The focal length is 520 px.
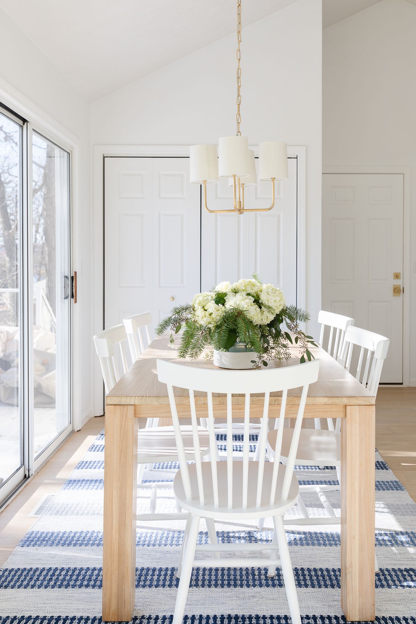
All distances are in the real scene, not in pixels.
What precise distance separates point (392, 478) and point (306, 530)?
32.2 inches

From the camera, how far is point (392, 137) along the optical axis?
5125mm

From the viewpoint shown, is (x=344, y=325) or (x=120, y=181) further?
(x=120, y=181)

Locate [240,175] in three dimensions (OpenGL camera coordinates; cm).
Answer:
(14, 58, -221)

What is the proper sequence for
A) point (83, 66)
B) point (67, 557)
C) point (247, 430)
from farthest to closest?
point (83, 66) → point (67, 557) → point (247, 430)

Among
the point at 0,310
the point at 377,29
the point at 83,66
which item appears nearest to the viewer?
the point at 0,310

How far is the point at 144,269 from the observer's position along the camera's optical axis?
420 cm

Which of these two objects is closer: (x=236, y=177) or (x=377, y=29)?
(x=236, y=177)

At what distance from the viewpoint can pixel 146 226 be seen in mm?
4164

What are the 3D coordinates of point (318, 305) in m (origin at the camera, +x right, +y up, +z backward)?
(0.87, 0.05, -4.11)

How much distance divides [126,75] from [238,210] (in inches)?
82.8

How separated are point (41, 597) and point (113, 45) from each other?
123 inches

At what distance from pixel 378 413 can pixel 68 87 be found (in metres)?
3.39

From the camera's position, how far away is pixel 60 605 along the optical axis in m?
1.80

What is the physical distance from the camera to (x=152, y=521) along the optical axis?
2.44 meters

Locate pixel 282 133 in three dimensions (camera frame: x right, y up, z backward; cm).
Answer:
(58, 138, -405)

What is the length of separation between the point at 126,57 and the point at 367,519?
3.28 metres

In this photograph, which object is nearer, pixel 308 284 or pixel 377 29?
pixel 308 284

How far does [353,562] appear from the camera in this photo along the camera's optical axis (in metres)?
1.68

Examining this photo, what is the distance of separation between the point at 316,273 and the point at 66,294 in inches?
75.5

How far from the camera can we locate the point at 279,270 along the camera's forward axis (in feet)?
13.6

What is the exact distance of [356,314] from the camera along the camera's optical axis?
525cm

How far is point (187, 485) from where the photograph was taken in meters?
1.59
